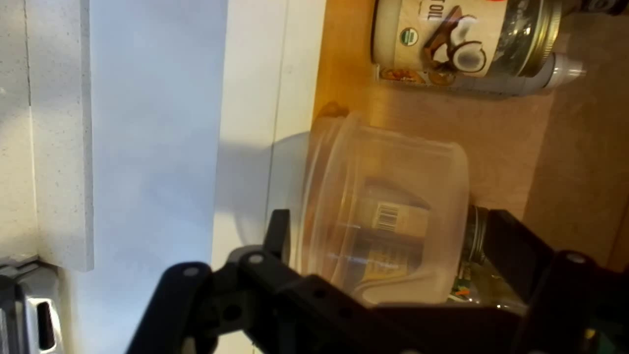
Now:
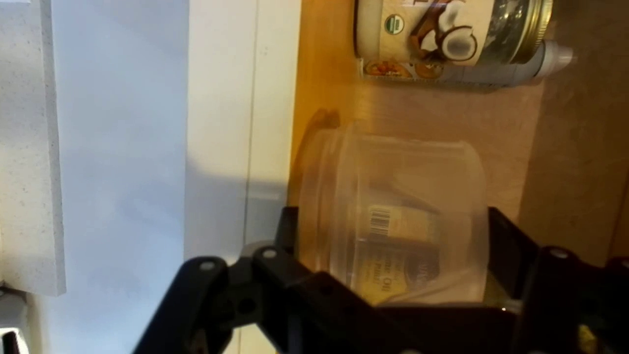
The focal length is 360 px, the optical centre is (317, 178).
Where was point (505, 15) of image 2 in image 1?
[514, 32]
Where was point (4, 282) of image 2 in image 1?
[38, 256]
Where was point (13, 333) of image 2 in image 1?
[46, 303]
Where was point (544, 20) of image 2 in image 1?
[551, 39]
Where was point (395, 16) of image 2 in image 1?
[410, 30]
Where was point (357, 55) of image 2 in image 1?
[374, 61]
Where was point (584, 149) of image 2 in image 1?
[590, 158]
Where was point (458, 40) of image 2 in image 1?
[468, 53]
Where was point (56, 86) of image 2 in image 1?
[92, 76]
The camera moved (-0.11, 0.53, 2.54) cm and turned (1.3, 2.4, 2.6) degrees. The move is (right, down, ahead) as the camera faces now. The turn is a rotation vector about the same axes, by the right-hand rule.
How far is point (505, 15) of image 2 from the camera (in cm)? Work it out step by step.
In image 1: (514, 32)
Lens distortion: small
Without the rotation = (514, 32) rotated by (-1.3, -2.4, -2.6) degrees = (487, 36)
Parallax in y = 36 - 15 = 21 px
Pixels from centre = 36 - 178 = -142 px
Depth = (focal length × move down - pixels from centre × move ahead) / parallax = (360 × 0.53 - (-142) × 2.54) / 21 = (190.8 - (-360.68)) / 21 = 551.48 / 21 = 26.3 cm
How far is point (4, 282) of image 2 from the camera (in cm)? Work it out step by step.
In image 1: (38, 256)
Lens distortion: small
Without the rotation = (38, 256) rotated by (-1.3, -2.4, -2.6) degrees = (16, 281)
Parallax in x = 16 - 4 = 12 px
Pixels from centre = 16 - 317 = -301 px
Depth = (focal length × move right - pixels from centre × move ahead) / parallax = (360 × (-0.11) - (-301) × 2.54) / 12 = (-39.6 - (-764.54)) / 12 = 724.94 / 12 = 60.4 cm
